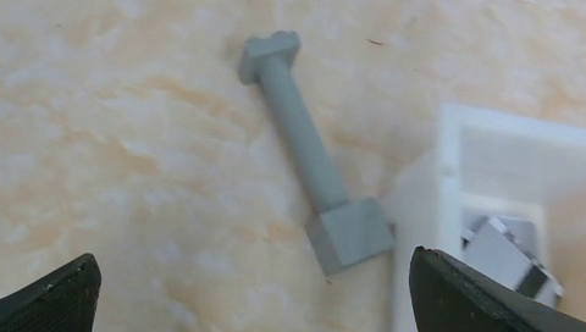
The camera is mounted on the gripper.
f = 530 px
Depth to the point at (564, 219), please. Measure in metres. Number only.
0.316
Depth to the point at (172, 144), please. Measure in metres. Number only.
0.298
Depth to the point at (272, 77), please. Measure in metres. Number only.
0.302
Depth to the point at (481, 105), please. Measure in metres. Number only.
0.354
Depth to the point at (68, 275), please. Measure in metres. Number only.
0.120
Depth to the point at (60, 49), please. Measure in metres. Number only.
0.305
